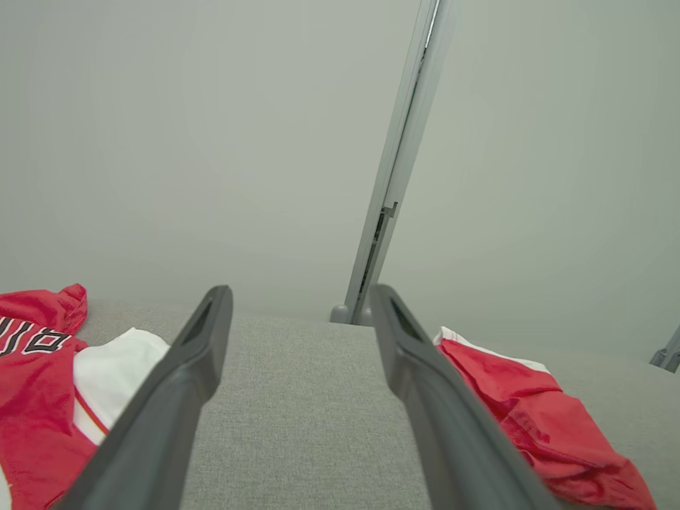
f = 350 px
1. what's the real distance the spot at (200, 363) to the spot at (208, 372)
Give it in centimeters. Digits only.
0.5
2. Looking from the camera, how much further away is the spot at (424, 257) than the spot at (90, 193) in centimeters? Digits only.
20.1
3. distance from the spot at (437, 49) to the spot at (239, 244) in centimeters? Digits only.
56.0
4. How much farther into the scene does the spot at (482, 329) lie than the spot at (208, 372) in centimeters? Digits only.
86.6
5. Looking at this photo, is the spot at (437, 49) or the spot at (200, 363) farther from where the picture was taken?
spot at (437, 49)
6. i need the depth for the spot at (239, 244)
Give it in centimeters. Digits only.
74.7
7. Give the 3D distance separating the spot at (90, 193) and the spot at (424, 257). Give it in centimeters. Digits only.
72.8
